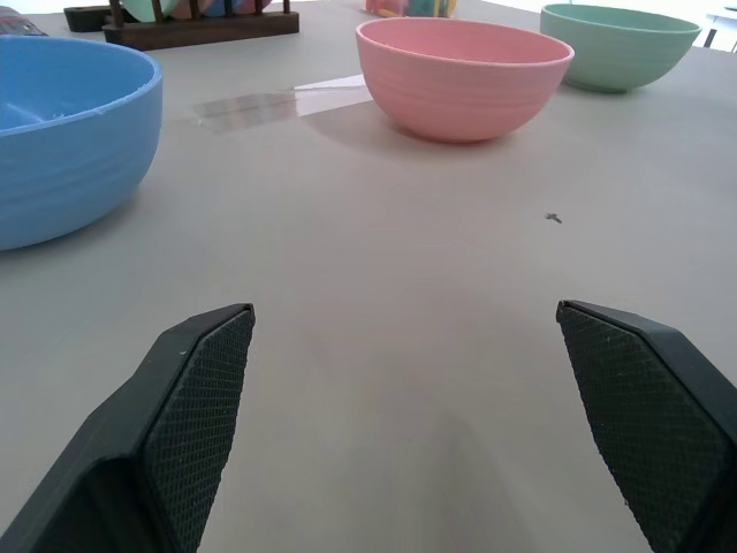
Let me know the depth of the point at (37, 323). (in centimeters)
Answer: 16 cm.
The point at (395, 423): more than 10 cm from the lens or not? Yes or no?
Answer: Yes.
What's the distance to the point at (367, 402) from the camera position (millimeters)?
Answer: 136 mm.
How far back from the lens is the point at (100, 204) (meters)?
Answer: 0.19 m.
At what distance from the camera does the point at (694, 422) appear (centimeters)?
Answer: 6 cm.
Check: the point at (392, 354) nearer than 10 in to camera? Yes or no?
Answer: Yes.
